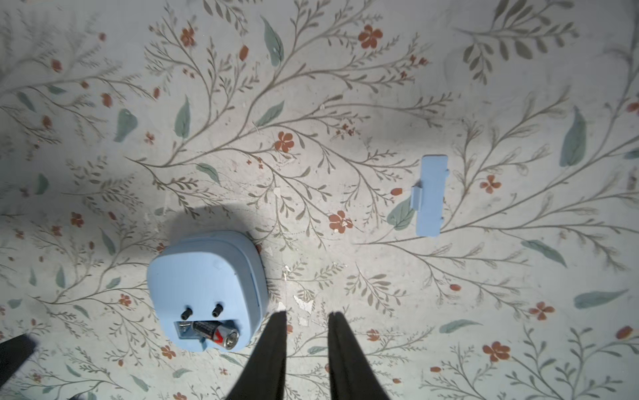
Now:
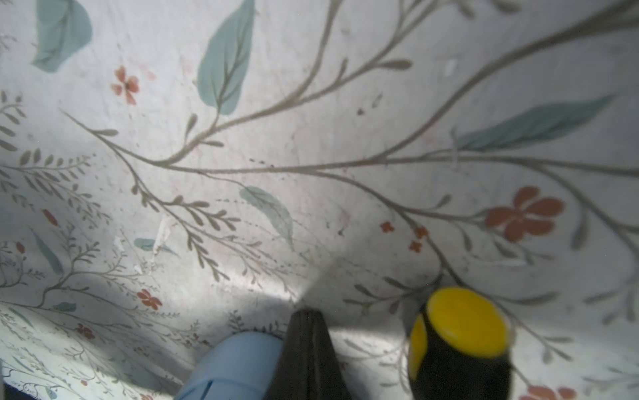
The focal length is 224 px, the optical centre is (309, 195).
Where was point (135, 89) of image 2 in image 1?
[154, 140]
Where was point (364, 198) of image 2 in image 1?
[240, 154]
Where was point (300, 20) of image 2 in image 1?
[203, 103]
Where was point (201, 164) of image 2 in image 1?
[181, 161]
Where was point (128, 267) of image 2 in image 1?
[153, 232]
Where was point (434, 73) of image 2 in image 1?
[243, 108]
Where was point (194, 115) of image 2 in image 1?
[176, 143]
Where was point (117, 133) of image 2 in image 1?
[147, 160]
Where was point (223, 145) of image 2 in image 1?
[188, 151]
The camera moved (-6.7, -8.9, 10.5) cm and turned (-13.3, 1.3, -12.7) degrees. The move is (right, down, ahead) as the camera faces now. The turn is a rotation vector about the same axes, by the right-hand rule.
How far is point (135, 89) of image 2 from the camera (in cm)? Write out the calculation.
Same point in image 1: (154, 140)
Lens distortion: small, but non-square pixels can throw off triangulation
Depth by eye ~ 7.6 cm
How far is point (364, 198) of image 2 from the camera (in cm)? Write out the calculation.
Same point in image 1: (240, 154)
Lens distortion: small
Without the rotation = (240, 154) rotated by (13.3, -1.3, 12.7) degrees = (246, 80)
Parallax in x = 246 - 364 = -118 px
Pixels from centre = 246 - 309 = -63 px
Depth = (focal length * move right - pixels from centre * move ahead) / parallax = (224 * (-6.7) - (-63) * 10.5) / (-118) = (-1500.8 - (-661.5)) / (-118) = -839.3 / (-118) = 7.1 cm
